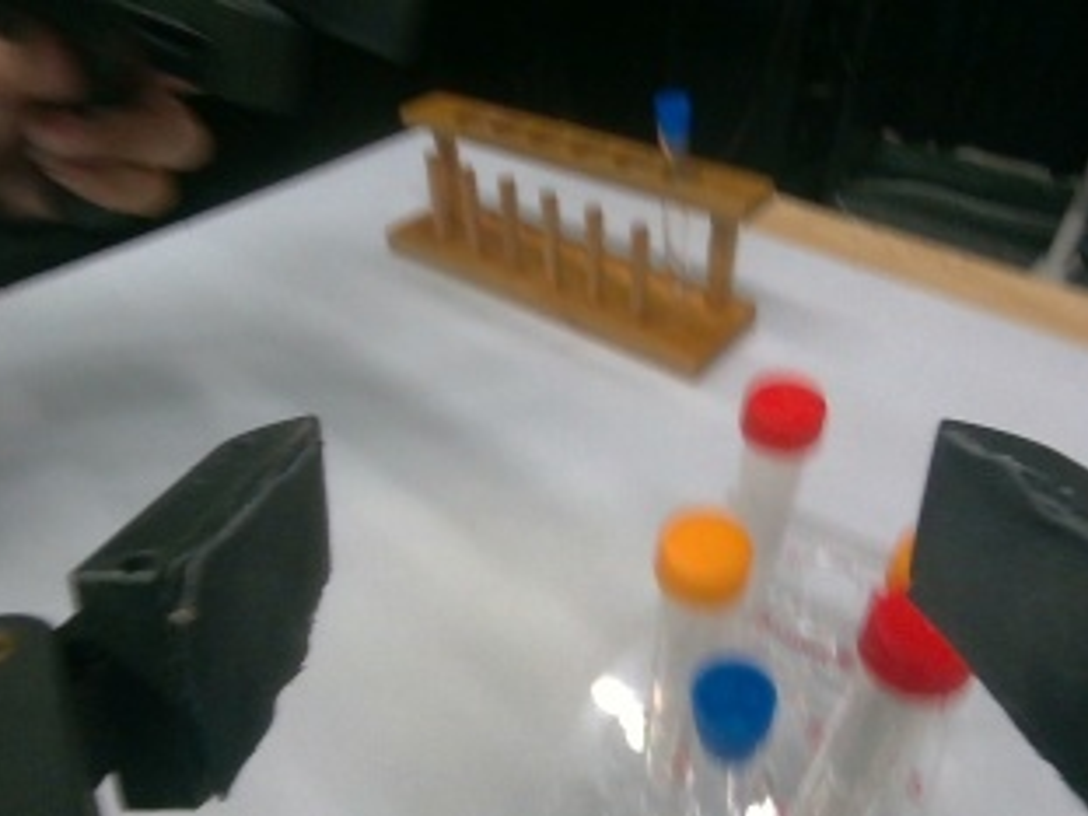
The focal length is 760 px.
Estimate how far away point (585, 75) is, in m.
1.647
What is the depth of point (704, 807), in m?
0.176
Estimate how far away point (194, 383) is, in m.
0.414
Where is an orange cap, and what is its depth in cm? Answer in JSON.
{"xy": [701, 569], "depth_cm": 16.3}
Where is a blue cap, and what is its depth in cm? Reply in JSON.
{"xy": [732, 691], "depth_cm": 14.6}
